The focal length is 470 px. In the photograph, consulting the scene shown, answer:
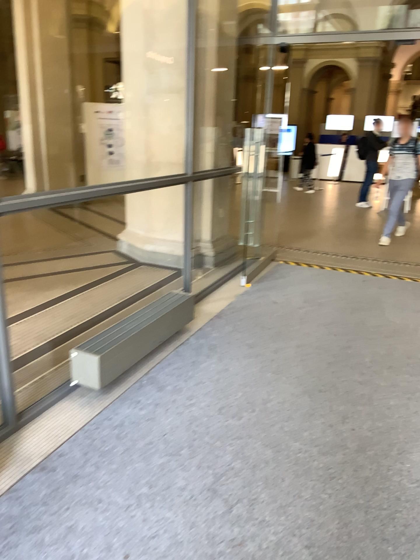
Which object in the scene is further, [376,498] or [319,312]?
[319,312]

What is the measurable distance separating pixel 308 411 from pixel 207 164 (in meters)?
2.82

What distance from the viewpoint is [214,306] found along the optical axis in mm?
4234

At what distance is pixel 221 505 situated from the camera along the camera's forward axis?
1962mm

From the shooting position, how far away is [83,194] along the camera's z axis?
2590 millimetres

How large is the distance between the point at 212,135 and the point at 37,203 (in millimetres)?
2649

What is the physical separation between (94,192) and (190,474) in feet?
5.21

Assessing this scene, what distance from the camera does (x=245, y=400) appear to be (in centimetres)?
274

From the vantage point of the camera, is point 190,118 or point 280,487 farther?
point 190,118

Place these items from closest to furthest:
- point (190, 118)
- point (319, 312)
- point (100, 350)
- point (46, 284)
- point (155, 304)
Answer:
point (100, 350)
point (155, 304)
point (190, 118)
point (319, 312)
point (46, 284)

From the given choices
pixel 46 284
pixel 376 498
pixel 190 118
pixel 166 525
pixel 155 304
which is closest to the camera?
pixel 166 525

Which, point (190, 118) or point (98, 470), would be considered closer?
point (98, 470)

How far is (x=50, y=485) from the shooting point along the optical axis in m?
2.05

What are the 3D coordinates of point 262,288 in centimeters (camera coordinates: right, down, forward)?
(52, 10, 470)

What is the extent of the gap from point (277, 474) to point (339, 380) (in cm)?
102

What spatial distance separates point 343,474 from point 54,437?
1417 millimetres

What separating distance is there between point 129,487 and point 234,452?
53 centimetres

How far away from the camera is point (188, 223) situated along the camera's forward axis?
13.1ft

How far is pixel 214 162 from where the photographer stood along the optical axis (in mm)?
4723

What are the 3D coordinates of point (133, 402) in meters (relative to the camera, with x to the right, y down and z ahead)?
(-0.44, 0.71, 2.68)

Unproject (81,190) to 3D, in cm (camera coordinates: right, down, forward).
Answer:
(-72, -49, 260)

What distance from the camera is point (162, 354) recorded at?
328 cm

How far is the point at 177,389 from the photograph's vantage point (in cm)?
283
